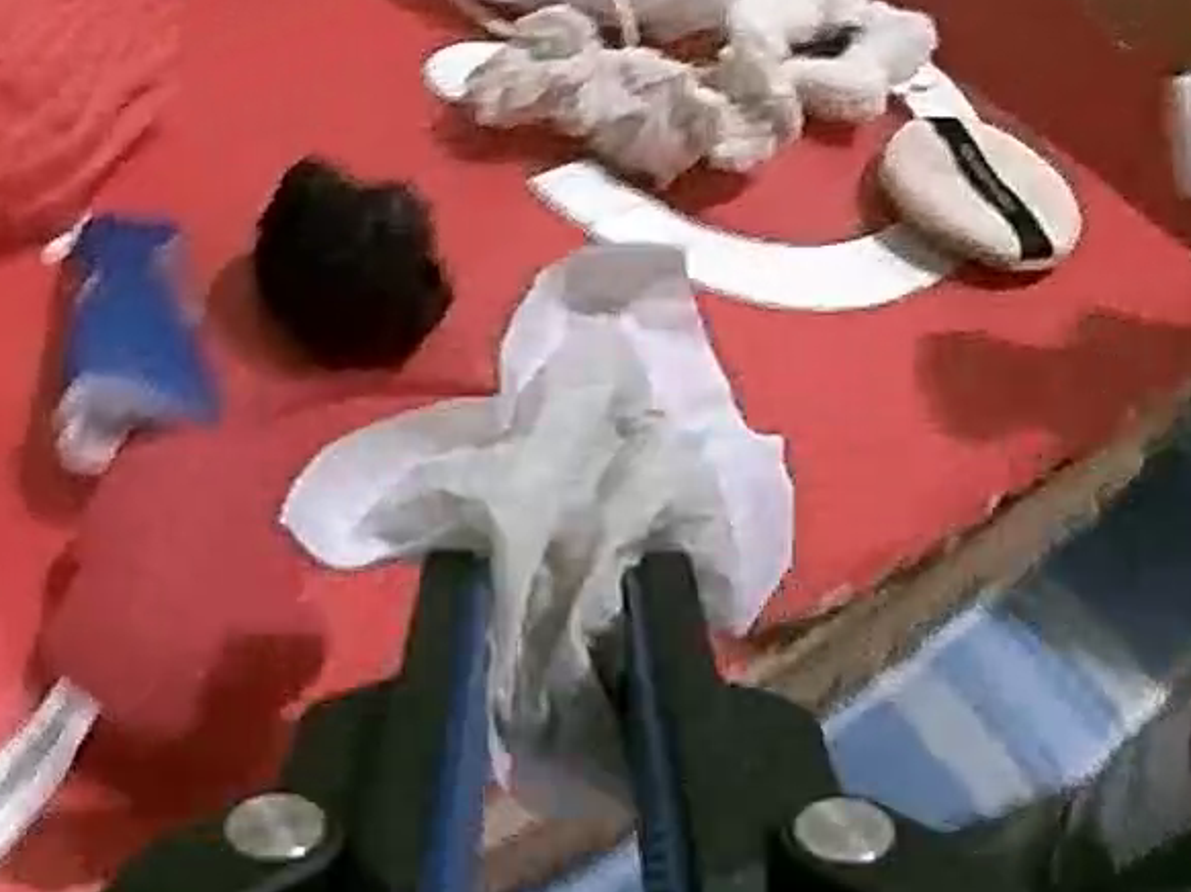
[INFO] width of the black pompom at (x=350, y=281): 41mm.
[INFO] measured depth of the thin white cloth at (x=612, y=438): 130mm.
